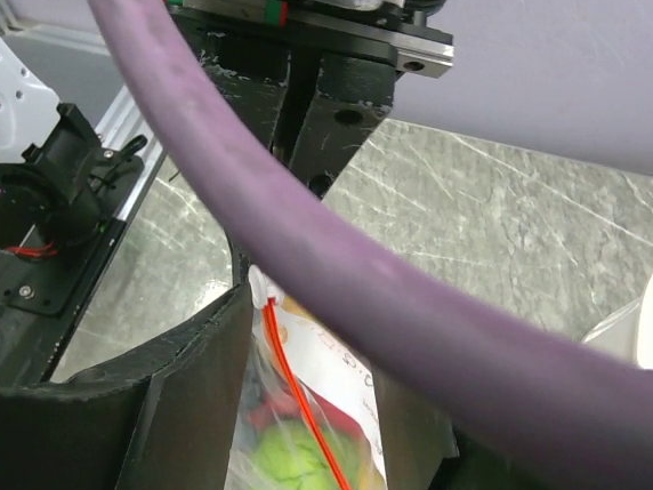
<question>i need the depth for pixel (409, 15)
(Unit: centimetres) Roughly is fine. Write numbers in words.</question>
<answer>thirteen centimetres</answer>
<question>dist pixel (492, 207) to pixel (580, 71)? (Unit: centimetres) Roughly is fine. Write numbers in words.</question>
<answer>nineteen centimetres</answer>
<question>If you stretched a string from pixel (504, 243) straight to pixel (311, 75), how long would it be? (Unit: centimetres) Roughly is fine. Write numbers in words.</question>
<answer>forty-four centimetres</answer>
<question>For this image, determine the depth of pixel (504, 243). (Unit: centimetres) Roughly is fine. Write numbers in words.</question>
<answer>fifty-one centimetres</answer>
<question>Is the distance from the camera to pixel (311, 75) smaller than the distance from the camera to pixel (472, 45)?</question>
<answer>yes</answer>
<question>Less than 80 centimetres between the lens and pixel (477, 258)?</question>
<answer>yes</answer>
<question>How far is pixel (472, 45) to pixel (409, 15)? (Unit: centimetres) Roughly is fine. Write numbers in words.</question>
<answer>forty-five centimetres</answer>
<question>Is pixel (492, 207) nearer than 80 centimetres to the camera or not?</question>
<answer>yes</answer>
